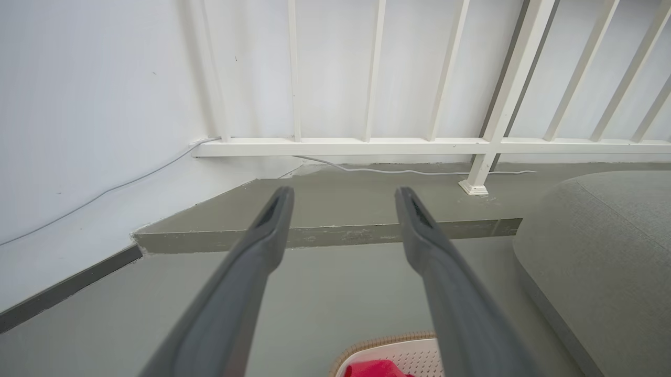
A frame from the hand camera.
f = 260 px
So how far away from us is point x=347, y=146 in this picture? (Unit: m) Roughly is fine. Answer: about 0.71 m
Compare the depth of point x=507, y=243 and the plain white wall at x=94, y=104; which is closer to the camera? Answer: the plain white wall at x=94, y=104
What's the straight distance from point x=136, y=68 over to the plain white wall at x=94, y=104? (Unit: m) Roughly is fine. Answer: about 0.11 m
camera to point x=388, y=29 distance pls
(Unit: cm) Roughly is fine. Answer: about 79 cm
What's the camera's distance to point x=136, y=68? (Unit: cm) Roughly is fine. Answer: about 51 cm
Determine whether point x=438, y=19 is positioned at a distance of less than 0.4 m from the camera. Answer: no
